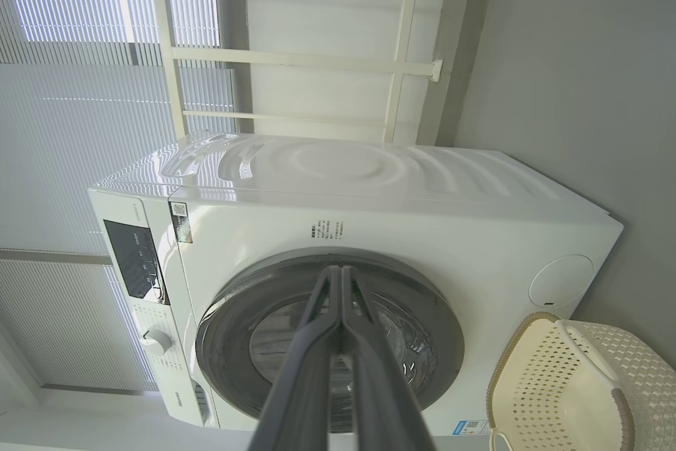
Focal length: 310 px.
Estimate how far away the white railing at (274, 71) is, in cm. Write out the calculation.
Actual span ~ 92.7 cm
Edge pixels: (164, 71), (440, 71)
Span in pixels = 440 - 164 = 276 px
Depth = focal length * actual span / span in pixels = 310 * 92.7 / 276 = 104.1 cm
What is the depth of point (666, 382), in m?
0.327
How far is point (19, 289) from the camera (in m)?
1.618
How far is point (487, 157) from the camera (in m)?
0.674
